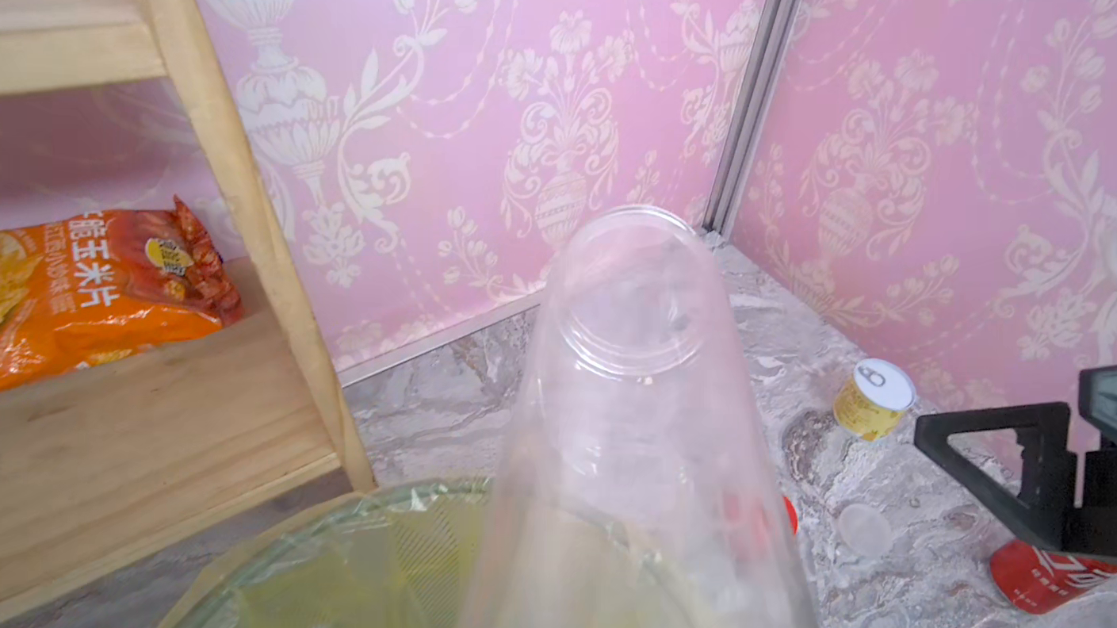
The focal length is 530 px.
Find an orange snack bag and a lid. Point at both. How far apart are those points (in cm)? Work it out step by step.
Orange snack bag: pixel (62, 295), depth ~ 30.2 cm
Lid: pixel (881, 381), depth ~ 64.2 cm
Offset across the image ~ 62.7 cm
Depth offset = 64.2 - 30.2 = 34.0 cm
Total distance = sqrt(offset across the image**2 + depth offset**2) = sqrt(62.7**2 + 34.0**2) = 71.3 cm
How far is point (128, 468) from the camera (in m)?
0.293
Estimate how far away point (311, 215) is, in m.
0.502
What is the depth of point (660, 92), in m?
0.692
